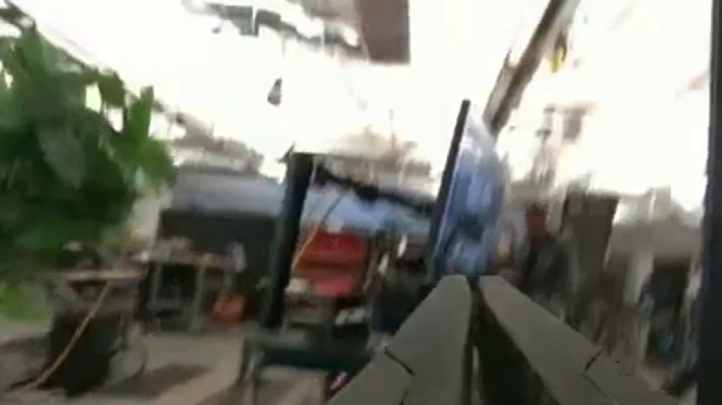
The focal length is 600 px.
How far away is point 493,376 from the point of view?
0.09 metres

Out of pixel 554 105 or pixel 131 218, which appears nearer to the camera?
pixel 131 218

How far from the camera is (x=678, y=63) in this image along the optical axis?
11.961 ft

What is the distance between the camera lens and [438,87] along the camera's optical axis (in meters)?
4.49

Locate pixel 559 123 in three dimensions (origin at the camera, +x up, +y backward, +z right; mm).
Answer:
(607, -4443, 1535)

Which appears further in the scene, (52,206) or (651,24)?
(651,24)

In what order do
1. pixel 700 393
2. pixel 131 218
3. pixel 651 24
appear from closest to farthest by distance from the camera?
1. pixel 131 218
2. pixel 700 393
3. pixel 651 24

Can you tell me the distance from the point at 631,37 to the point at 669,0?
1.091ft

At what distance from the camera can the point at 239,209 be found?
18.605 ft

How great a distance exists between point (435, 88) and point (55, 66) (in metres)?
4.29

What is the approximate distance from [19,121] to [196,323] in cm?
579.3

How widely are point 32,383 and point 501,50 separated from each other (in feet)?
13.36

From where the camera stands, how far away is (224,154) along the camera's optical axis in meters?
5.63

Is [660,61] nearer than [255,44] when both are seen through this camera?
Yes

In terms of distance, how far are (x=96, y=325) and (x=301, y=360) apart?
4.14 meters

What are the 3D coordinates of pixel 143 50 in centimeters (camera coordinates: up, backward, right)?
(114.6, -462.1, -161.9)

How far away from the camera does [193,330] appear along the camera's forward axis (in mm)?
5849

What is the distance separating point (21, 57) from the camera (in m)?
0.33

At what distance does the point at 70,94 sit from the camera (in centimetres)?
34.3

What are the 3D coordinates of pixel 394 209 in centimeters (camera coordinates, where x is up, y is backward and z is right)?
(-1.9, -151.6, 9.0)

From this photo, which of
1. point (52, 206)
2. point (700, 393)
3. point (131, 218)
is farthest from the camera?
point (700, 393)

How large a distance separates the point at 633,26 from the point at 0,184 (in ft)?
12.70

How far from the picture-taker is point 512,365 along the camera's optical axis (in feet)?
0.25
